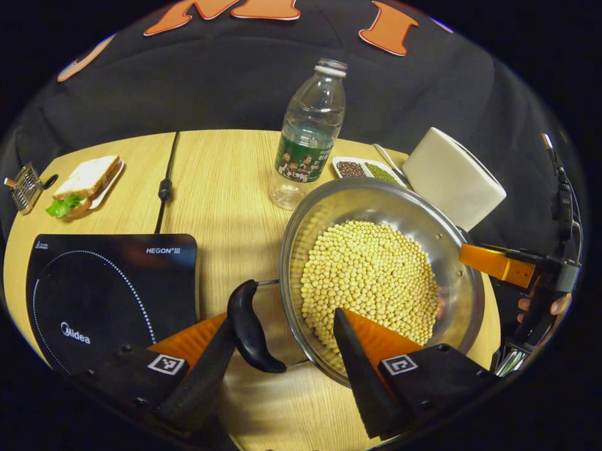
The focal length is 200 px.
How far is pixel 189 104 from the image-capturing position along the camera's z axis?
1.062 ft

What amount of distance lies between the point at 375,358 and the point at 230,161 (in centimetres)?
32.9

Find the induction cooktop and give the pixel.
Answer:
[111, 294]

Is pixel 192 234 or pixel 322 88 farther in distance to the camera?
pixel 192 234

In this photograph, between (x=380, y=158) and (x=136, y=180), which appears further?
(x=380, y=158)

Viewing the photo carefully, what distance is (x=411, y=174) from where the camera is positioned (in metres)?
0.39

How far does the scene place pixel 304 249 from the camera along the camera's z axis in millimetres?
192

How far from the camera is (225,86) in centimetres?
32.3

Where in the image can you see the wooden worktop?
(224, 182)

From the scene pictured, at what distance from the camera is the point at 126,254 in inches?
5.01

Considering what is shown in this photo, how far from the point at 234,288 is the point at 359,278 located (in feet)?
0.42

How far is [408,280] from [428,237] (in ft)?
0.25

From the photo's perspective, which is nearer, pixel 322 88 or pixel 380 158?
pixel 322 88

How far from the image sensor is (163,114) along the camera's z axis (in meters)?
0.32

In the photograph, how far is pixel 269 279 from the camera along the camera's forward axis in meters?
0.19

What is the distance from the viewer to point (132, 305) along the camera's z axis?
0.10 meters

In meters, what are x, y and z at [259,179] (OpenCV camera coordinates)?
(-0.060, -0.077, 0.283)

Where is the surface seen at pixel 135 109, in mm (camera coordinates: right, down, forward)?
(-385, -325, 272)

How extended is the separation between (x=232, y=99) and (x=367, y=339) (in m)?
0.53
